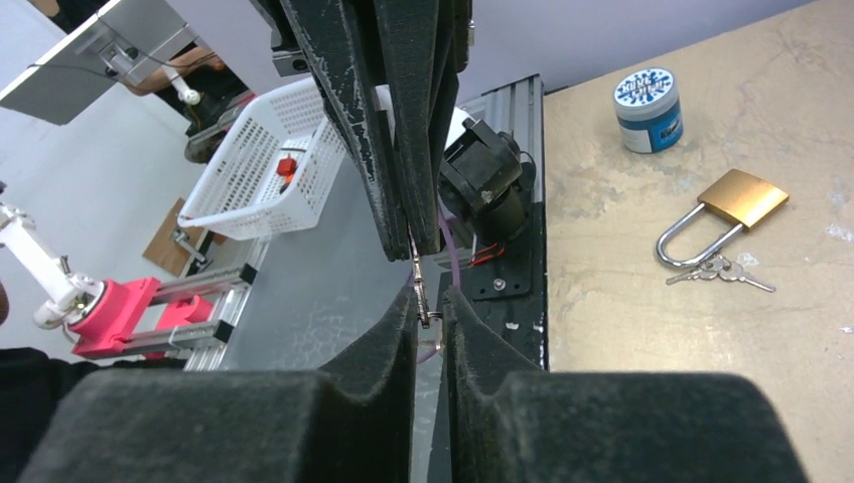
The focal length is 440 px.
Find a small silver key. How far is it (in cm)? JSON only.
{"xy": [733, 274], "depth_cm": 38.0}
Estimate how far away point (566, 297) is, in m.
0.45
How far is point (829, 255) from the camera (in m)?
0.35
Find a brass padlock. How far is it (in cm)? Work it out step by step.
Pixel: (742, 198)
Opposite edges: (661, 259), (765, 181)
Size in pixels = sqrt((765 - 661)^2 + (259 - 181)^2) = 130 px
Actual size ≈ 11.5 cm
Depth = focal length * actual size / size in pixels = 440 * 11.5 / 130 = 38.9 cm
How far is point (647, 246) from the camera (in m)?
0.44
